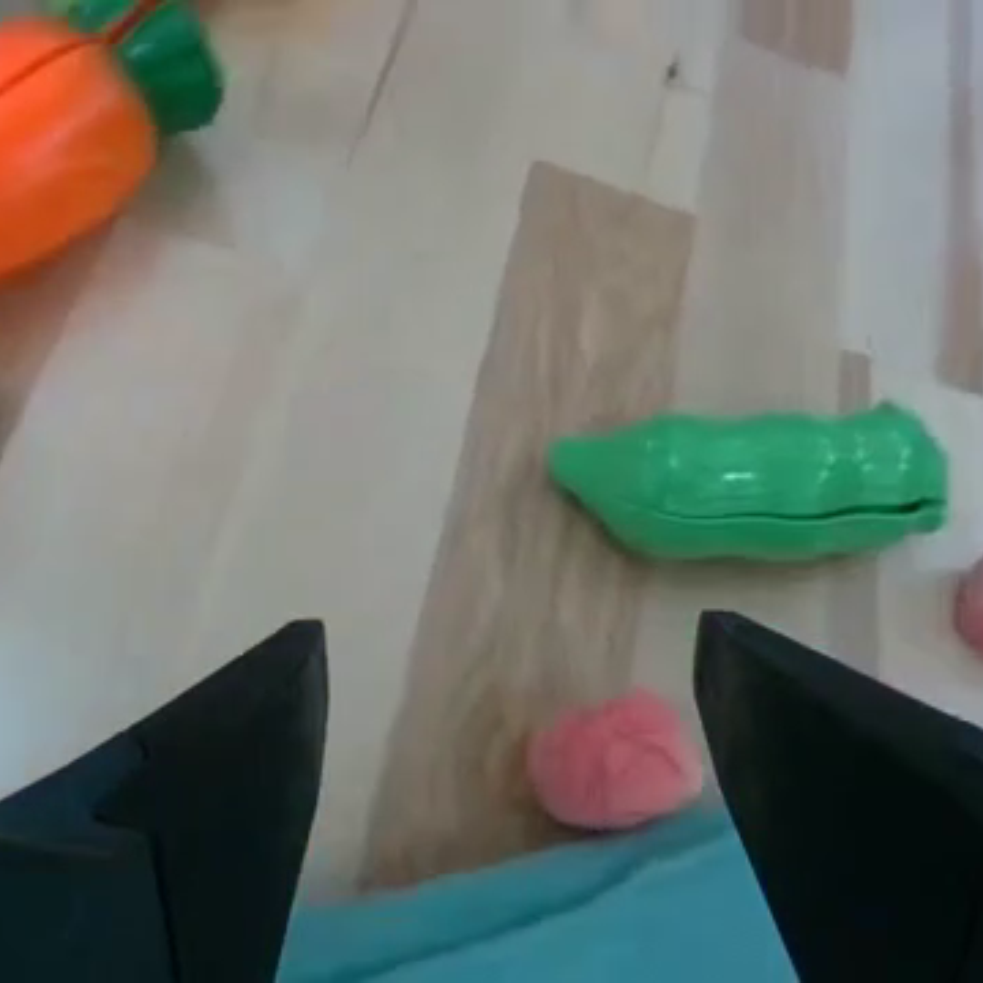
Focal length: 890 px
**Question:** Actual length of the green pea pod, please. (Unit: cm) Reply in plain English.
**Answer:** My estimate is 8 centimeters.

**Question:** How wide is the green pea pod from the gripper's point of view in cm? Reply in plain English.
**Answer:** Probably around 3 centimeters.

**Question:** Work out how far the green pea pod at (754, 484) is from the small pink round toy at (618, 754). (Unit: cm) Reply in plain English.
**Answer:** Roughly 6 centimeters in a straight line.

